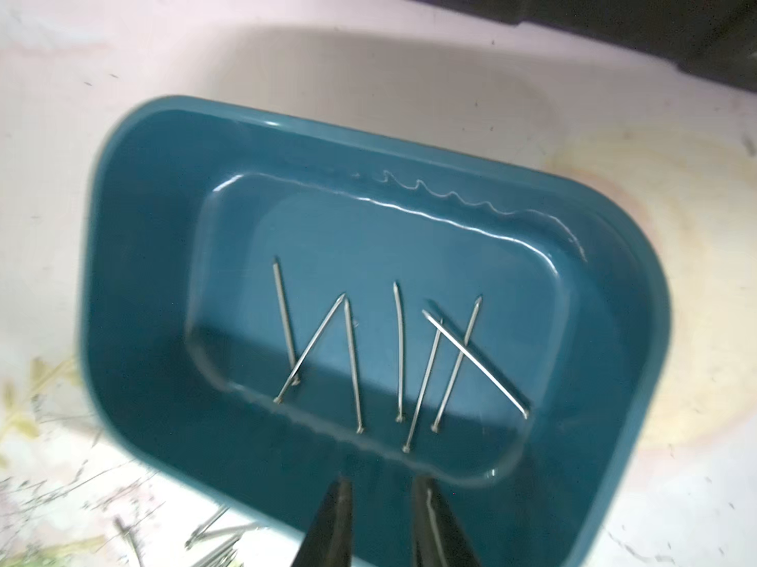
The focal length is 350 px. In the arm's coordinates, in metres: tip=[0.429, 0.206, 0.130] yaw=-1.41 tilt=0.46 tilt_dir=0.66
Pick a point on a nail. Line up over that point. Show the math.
Nail: pixel (429, 317)
Going straight down, the gripper lands at: (422, 384)
Error right in the picture ≈ 0.003 m
Error up in the picture ≈ 0.036 m
Picture right, in the arm's axes = (cos(yaw), sin(yaw)) = (cos(-1.41), sin(-1.41)) = (0.160, -0.987)
Picture up, in the arm's axes = (-sin(yaw), cos(yaw)) = (0.987, 0.160)
Move = error right * picture right + error up * picture up = 0.003 * (0.160, -0.987) + 0.036 * (0.987, 0.160) = (0.036, 0.003) m
Target = tip + move = (0.429, 0.206) + (0.036, 0.003) = (0.465, 0.209) m
Distance to move = sqrt(0.036^2 + 0.003^2) = 0.036 m
Lined up already (within 0.02 m)? 0.036 >= 0.02, so no
